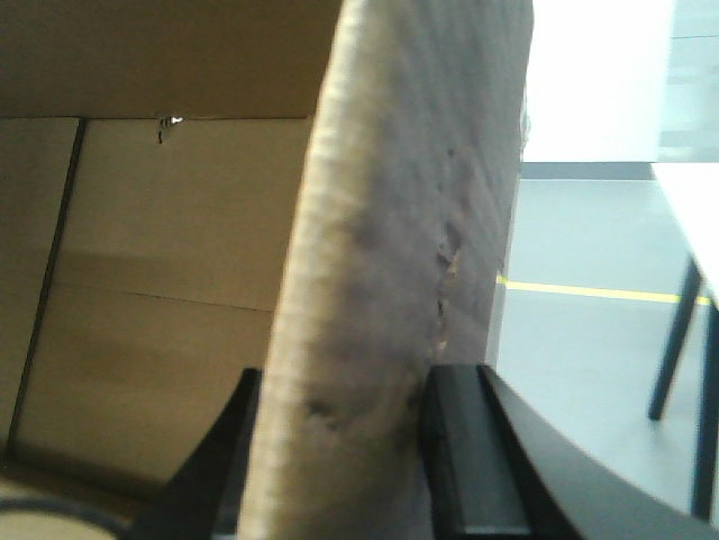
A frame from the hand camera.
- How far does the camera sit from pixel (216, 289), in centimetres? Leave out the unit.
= 38.3
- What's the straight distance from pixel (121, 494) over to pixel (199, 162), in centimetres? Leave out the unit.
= 23.3
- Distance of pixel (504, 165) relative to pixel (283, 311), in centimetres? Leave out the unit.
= 14.8
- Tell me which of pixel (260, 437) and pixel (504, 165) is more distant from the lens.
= pixel (504, 165)
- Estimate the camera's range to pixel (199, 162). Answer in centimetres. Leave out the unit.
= 40.4
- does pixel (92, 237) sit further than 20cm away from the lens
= yes
